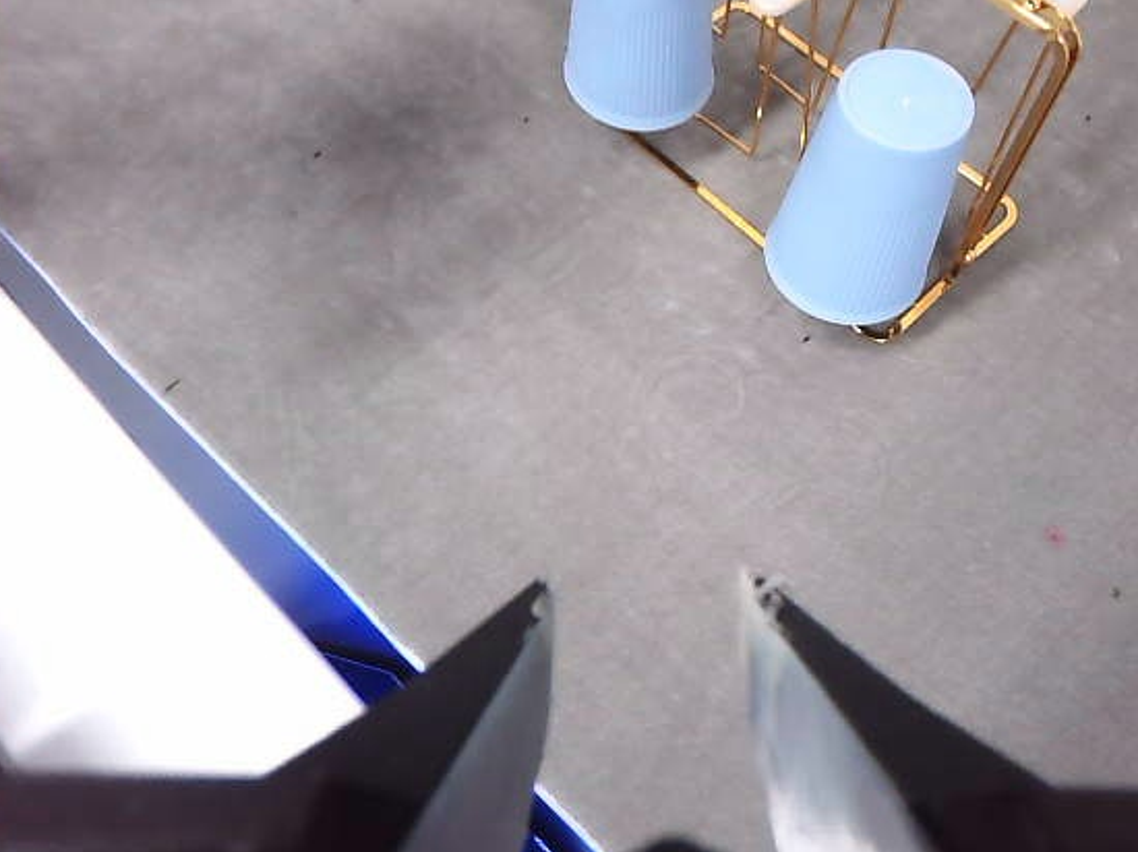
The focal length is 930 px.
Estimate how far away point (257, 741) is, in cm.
41.3
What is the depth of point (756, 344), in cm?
49.8
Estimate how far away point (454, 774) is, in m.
0.084
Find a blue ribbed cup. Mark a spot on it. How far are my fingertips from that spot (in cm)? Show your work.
Where the fingertips would meet: pixel (669, 646), depth ~ 12.3 cm
Blue ribbed cup: pixel (855, 230), depth ~ 40.9 cm
Forward = object depth - fingertip depth = 40.9 - 12.3 = 28.6 cm
Right of the fingertips ~ 8.4 cm
Down from the fingertips ~ -11.4 cm
Distance = sqrt(forward**2 + right**2 + down**2) = sqrt(28.6**2 + 8.4**2 + (-11.4)**2) = 31.9 cm
